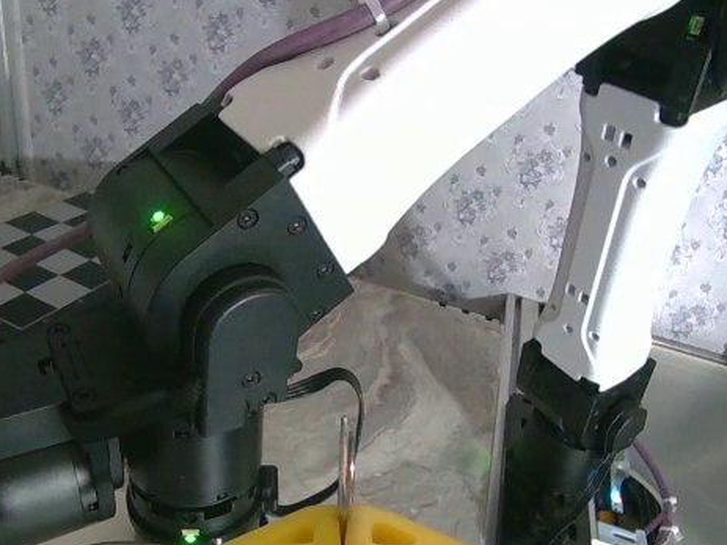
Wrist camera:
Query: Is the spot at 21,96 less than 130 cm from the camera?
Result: yes
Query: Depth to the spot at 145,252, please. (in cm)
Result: 18.2 cm
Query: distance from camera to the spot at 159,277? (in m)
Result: 0.174 m
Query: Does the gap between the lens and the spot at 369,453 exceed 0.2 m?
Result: yes
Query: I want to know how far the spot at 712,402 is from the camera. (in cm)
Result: 67.7 cm
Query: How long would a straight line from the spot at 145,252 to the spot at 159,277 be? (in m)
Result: 0.013 m
